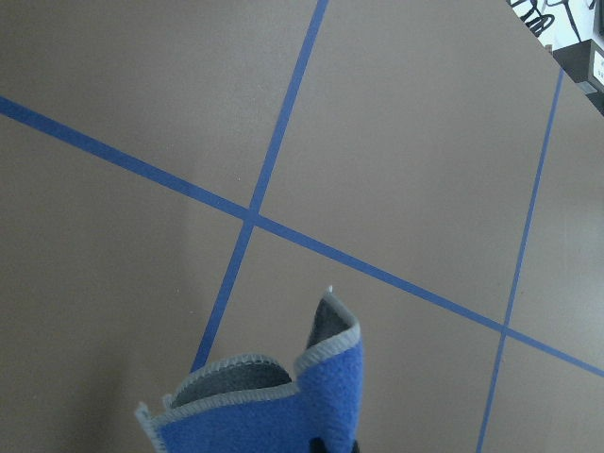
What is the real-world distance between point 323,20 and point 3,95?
0.882 feet

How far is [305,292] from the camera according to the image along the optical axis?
15.54 inches

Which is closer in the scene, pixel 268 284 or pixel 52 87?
pixel 52 87

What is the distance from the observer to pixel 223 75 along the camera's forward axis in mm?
350

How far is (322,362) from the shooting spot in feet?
0.53

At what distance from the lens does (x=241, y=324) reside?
1.179ft

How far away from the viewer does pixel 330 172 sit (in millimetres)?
411

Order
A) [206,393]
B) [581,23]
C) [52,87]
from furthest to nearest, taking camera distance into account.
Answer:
1. [581,23]
2. [52,87]
3. [206,393]

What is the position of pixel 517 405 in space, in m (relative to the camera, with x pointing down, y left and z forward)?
(0.237, -0.289, 0.589)

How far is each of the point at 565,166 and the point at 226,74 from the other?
1.811 ft

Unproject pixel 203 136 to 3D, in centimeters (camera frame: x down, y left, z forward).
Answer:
(-7.2, 7.7, 34.1)

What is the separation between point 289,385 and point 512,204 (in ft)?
1.66

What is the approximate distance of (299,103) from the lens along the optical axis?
391mm

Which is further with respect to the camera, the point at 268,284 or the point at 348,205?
the point at 348,205

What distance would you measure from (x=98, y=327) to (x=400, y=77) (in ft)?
1.21

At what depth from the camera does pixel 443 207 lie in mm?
500

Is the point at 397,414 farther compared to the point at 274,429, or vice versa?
the point at 397,414

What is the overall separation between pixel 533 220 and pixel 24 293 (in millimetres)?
600

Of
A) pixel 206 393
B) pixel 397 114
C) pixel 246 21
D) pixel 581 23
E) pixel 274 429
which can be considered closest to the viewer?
pixel 274 429

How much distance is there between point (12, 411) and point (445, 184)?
44.7cm

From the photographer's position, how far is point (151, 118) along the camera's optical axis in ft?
1.04

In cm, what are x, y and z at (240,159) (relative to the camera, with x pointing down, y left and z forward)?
(-5.7, 5.1, 35.8)

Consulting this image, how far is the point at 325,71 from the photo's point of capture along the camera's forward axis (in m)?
0.41
